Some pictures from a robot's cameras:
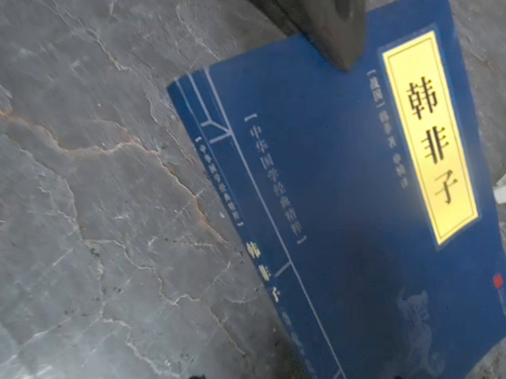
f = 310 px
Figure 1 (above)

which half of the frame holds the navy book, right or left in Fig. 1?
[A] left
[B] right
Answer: B
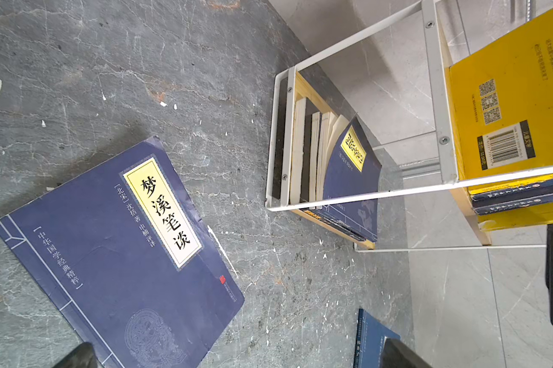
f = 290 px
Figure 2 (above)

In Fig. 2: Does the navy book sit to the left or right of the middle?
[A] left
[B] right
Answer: A
